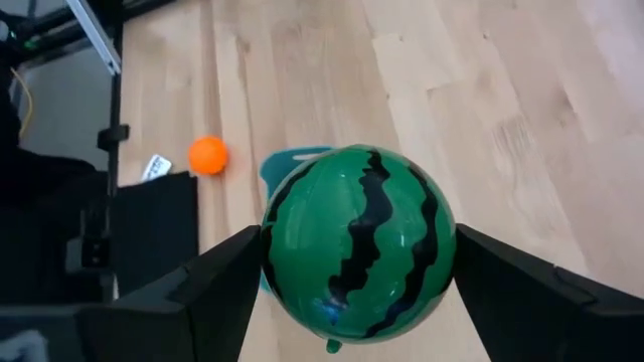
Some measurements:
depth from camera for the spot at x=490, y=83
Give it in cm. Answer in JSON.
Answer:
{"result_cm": 37.6}
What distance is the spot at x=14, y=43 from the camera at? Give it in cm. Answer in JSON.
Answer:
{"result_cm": 61.3}
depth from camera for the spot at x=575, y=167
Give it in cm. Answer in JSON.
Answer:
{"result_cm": 33.0}
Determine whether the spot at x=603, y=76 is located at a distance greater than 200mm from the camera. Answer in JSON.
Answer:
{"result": true}
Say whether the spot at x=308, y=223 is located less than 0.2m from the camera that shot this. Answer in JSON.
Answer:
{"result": true}
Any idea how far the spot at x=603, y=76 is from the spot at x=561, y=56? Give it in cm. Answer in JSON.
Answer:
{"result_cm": 4.6}
